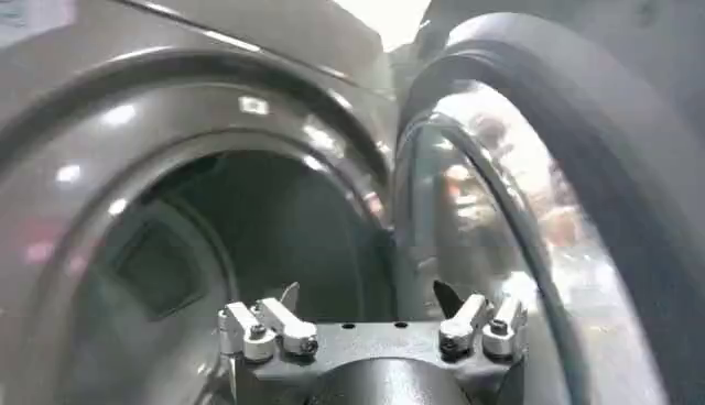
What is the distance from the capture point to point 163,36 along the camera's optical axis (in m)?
0.316

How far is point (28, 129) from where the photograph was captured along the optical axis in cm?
23.7

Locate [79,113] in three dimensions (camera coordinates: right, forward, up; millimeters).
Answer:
(-201, 268, 66)

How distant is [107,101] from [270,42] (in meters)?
0.202

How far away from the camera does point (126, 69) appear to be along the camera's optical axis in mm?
289

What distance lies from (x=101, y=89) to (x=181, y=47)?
8.4 cm

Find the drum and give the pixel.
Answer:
(253,242)

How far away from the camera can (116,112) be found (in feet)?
0.961

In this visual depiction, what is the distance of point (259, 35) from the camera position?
411mm

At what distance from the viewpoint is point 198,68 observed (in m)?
0.346

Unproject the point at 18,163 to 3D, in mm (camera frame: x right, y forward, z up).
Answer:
(-219, 238, 26)

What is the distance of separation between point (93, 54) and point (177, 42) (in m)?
0.077

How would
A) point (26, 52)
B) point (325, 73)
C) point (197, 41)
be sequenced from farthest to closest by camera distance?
point (325, 73) > point (197, 41) > point (26, 52)

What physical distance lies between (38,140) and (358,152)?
351 millimetres

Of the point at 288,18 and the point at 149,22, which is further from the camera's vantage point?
the point at 288,18

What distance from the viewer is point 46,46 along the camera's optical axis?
246mm

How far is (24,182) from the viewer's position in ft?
0.792

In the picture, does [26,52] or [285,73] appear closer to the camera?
[26,52]
